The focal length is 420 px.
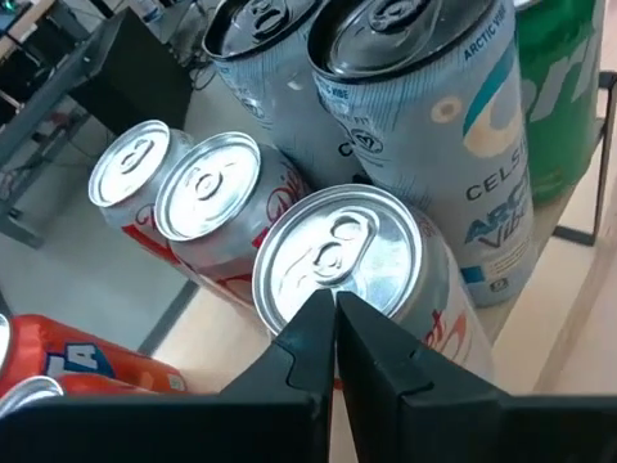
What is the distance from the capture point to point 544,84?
15.8cm

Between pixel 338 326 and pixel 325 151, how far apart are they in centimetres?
9.1

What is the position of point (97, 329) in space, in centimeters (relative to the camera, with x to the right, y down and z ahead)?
(-97.6, 45.4, 187.7)

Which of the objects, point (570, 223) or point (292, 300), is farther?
point (570, 223)

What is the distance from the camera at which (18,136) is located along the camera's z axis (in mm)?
2314

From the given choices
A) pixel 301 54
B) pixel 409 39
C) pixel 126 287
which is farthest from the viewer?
pixel 126 287

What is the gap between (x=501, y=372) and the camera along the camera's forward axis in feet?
1.071

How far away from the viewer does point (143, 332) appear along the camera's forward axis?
1.733 meters

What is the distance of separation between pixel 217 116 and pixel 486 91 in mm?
2324

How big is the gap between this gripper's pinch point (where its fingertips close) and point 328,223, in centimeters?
3.1

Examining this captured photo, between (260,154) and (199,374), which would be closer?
(260,154)

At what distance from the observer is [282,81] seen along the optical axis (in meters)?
0.140

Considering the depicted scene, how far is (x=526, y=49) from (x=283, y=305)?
122mm

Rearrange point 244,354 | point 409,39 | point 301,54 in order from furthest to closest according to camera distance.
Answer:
point 244,354, point 301,54, point 409,39

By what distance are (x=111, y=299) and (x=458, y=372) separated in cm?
212.8

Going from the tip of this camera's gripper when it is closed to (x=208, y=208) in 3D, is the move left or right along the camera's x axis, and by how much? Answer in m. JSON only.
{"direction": "left", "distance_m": 0.046}

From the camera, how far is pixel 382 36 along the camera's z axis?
0.111 meters

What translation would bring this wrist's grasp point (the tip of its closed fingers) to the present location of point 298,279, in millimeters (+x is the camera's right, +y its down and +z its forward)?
(-10, -6, 15)

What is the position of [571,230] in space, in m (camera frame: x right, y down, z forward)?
(0.223, 0.000, 0.357)

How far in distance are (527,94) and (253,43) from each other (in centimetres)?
10.5

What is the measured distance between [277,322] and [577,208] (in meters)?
0.346

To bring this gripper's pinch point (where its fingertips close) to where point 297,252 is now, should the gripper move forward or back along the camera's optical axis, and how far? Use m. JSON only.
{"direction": "forward", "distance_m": 0.021}

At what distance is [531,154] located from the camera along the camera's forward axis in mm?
187

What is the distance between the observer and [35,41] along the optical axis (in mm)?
2266

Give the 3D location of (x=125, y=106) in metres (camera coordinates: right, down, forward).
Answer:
(-0.917, -0.626, 2.050)

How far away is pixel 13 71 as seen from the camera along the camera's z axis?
2.255 metres
